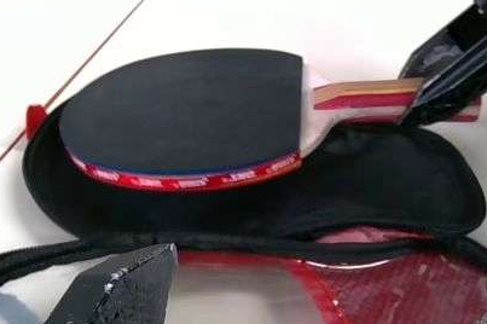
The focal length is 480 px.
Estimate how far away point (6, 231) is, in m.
0.235
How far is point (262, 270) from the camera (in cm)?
24.0
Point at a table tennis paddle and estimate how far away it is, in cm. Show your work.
Pixel: (227, 117)
Edges: (61, 133), (410, 101)
Span in the image = √((410 - 61)² + (133 - 101)²) = 350 px
Real span ≈ 19.0 cm
Depth = focal length × real span / span in the image = 480 × 19.0 / 350 = 26.1 cm
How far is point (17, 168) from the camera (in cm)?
26.5
